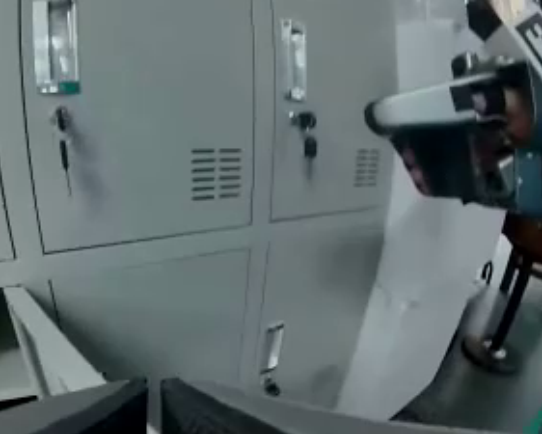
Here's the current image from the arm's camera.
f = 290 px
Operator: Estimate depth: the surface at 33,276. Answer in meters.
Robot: 0.23 m
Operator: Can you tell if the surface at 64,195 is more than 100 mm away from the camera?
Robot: Yep
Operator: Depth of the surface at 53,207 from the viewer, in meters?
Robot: 0.23 m
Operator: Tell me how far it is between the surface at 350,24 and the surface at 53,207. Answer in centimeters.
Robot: 50 cm
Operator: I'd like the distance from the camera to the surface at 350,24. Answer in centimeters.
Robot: 44 cm
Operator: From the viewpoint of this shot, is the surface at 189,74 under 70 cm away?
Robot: Yep
